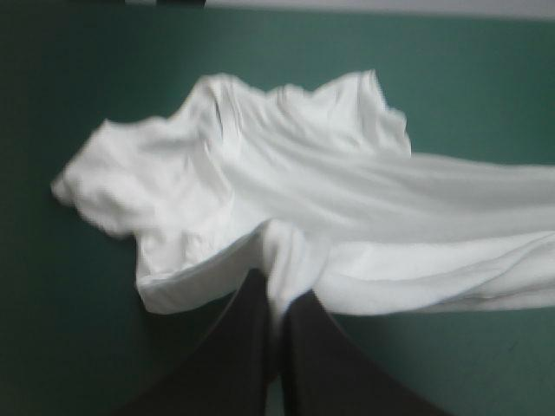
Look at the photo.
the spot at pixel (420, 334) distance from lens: 50.0 centimeters
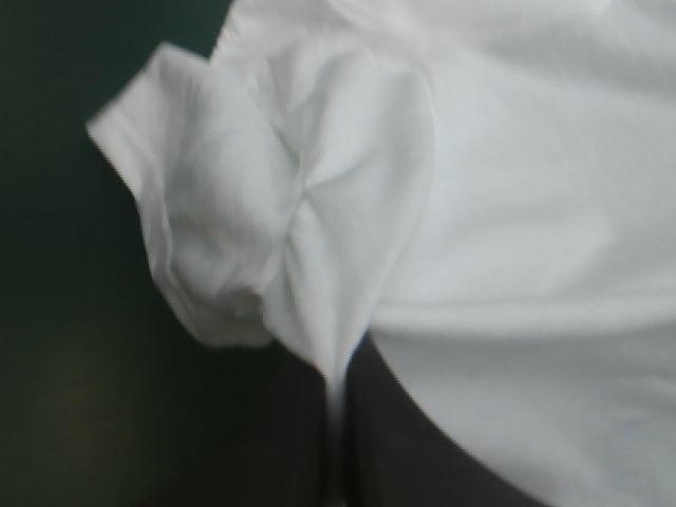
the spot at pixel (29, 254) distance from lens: 29.0 centimeters
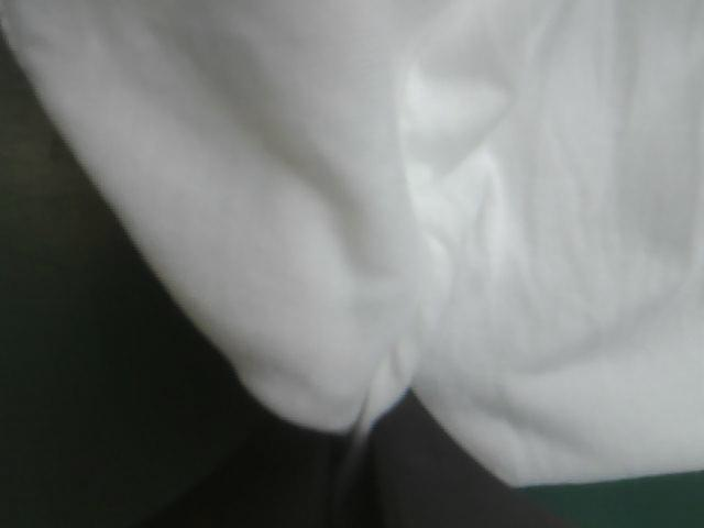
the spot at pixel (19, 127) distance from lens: 9.1 centimeters
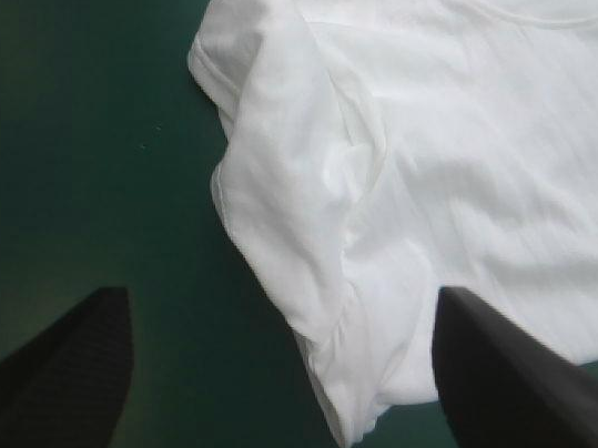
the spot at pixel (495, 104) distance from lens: 30.8 centimeters
